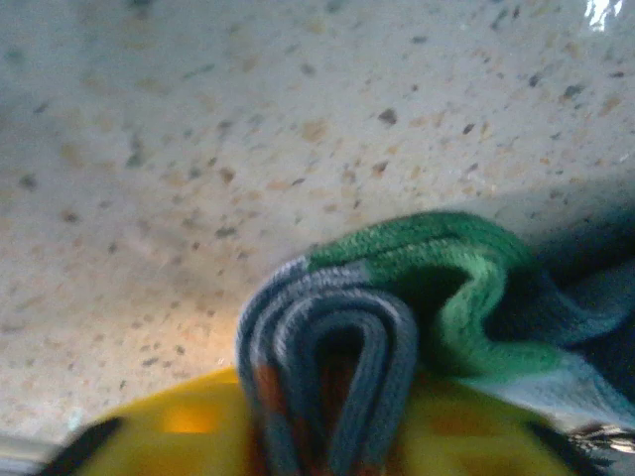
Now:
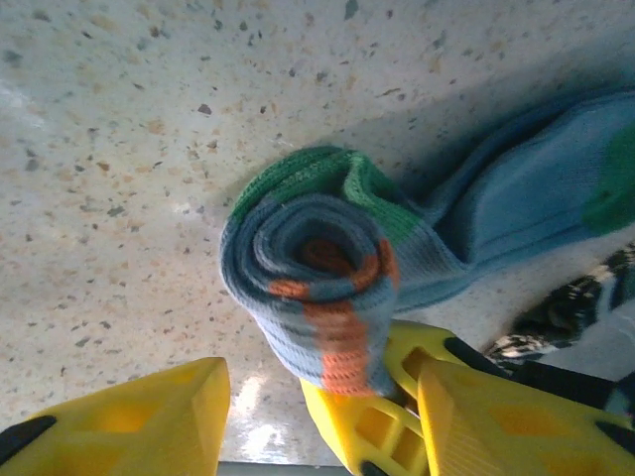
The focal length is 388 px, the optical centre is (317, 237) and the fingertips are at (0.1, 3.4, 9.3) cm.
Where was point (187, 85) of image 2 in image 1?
[377, 78]
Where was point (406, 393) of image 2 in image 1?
out of view
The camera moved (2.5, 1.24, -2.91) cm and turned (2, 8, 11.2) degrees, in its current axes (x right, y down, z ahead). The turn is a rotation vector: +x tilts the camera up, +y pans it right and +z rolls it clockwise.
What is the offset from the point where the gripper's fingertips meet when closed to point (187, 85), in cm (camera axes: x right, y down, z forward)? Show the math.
Same point in image 1: (377, 78)
Lens distortion: small
Corrected for the turn = (377, 78) rotated by (-2, -8, -11.2) degrees = (292, 91)
Parallax in x = 292 − 187 = 105 px
Pixels from centre = 292 − 317 = -25 px
Depth = (focal length × move right − pixels from centre × move ahead) ÷ parallax = (388 × 2.5 − (-25) × (-2.91)) ÷ 105 = (970 − 72.75) ÷ 105 = 897.25 ÷ 105 = 8.5 cm
Right of the camera = (x − centre x) × depth ÷ focal length = (187 − 317) × 8.5 ÷ 388 = -2.8 cm
Down from the camera = (y − centre y) × depth ÷ focal length = (85 − 237) × 8.5 ÷ 388 = -3.3 cm
From the fingertips = (right, down, depth) − fingertips = (-2.8, -3.3, 8.5) − (0.1, 3.4, 9.3) = (-2.9, -6.7, -0.8) cm
Would closing now pinch that exact spot? no
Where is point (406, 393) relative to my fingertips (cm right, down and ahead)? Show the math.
Same point in image 1: out of view, so can't triangulate
Estimated depth ≈ 12.8 cm
Right of the camera = (x − centre x) × depth ÷ focal length = (406 − 317) × 12.8 ÷ 388 = 2.9 cm
Down from the camera = (y − centre y) × depth ÷ focal length = (393 − 237) × 12.8 ÷ 388 = 5.1 cm
From the fingertips = (right, down, depth) − fingertips = (2.9, 5.1, 12.8) − (0.1, 3.4, 9.3) = (2.8, 1.7, 3.5) cm
Would closing now pinch that exact spot? no
